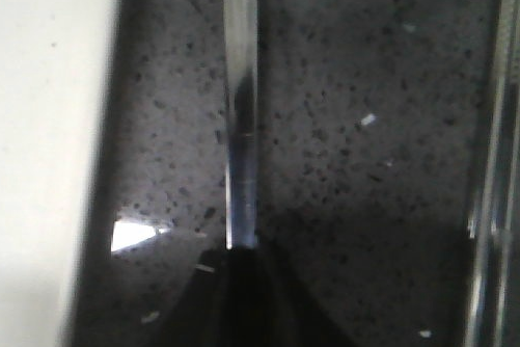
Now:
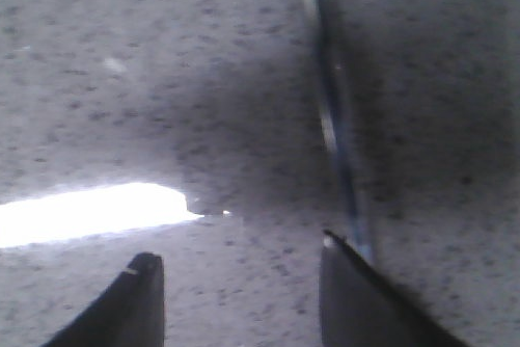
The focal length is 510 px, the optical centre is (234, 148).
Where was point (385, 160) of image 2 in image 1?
out of view
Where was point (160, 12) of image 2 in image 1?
out of view
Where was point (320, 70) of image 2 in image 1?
out of view
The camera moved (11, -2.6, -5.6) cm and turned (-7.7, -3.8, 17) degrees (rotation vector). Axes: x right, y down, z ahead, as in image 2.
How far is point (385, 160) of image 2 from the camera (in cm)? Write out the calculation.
In image 1: out of view, so can't triangulate
Depth ≈ 17.3 cm
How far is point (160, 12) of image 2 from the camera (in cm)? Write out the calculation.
In image 1: out of view, so can't triangulate
Depth ≈ 16.9 cm
